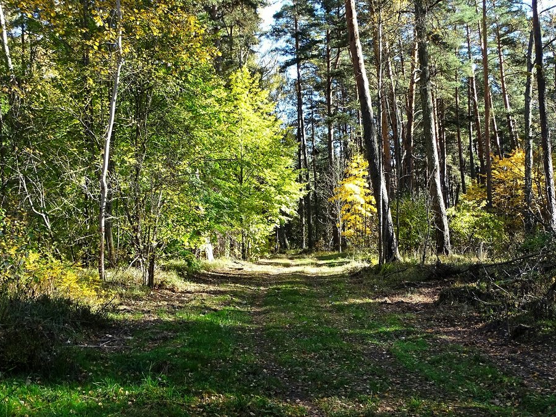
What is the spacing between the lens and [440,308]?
955cm

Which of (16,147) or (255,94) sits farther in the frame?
(255,94)

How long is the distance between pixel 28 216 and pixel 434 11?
16.4 meters

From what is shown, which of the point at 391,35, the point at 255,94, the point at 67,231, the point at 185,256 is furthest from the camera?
the point at 255,94

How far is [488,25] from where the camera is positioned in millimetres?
28235

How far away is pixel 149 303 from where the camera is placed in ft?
31.3

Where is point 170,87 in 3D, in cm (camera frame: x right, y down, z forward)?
(-317, -355, 1151)

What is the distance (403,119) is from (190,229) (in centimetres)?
2716

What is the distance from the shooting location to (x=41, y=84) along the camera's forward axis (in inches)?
374

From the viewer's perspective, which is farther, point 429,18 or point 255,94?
point 255,94

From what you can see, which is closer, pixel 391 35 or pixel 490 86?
pixel 391 35

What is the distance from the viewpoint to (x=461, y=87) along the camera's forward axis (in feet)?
119

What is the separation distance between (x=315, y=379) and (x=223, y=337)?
2128 mm

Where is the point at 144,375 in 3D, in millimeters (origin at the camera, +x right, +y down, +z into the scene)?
(-1651, 2064, 4814)

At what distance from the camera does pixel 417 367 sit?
6.01 meters

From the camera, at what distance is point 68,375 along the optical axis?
4393 mm

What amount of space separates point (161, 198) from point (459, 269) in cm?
869

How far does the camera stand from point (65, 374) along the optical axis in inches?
174

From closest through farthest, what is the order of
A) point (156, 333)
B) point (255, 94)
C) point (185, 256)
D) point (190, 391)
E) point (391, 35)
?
point (190, 391), point (156, 333), point (185, 256), point (391, 35), point (255, 94)

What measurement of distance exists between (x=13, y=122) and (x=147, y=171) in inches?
136

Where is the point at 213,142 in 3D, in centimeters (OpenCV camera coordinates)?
(-277, -279, 1679)

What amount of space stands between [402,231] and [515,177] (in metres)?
12.9

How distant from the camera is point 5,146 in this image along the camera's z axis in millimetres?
9448
